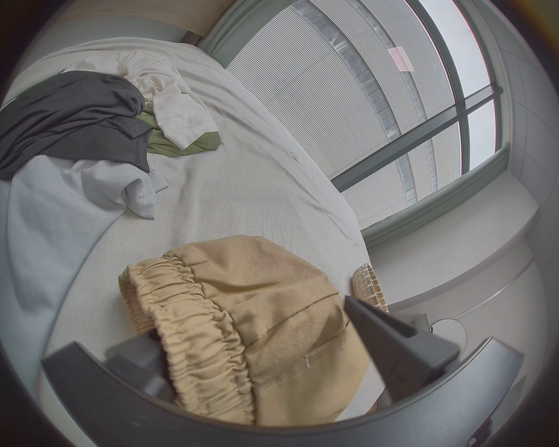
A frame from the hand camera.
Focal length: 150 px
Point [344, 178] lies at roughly 1326 mm from the camera.
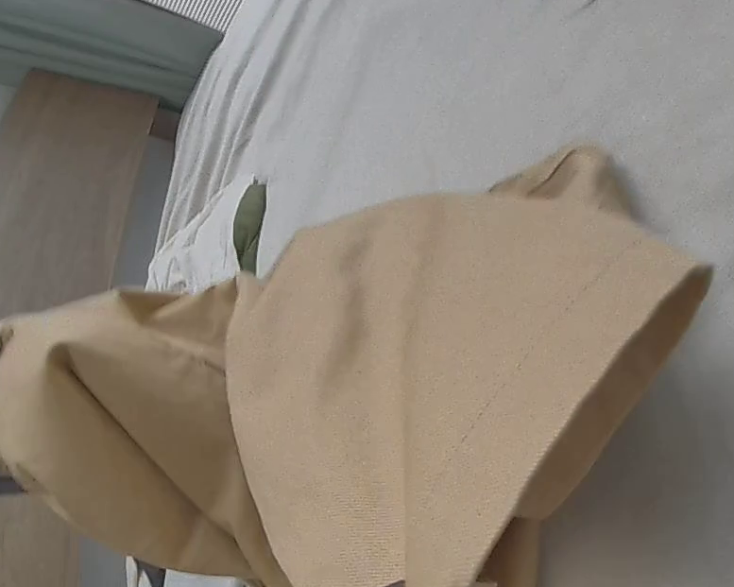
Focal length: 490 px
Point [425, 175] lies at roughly 286 mm from the camera.
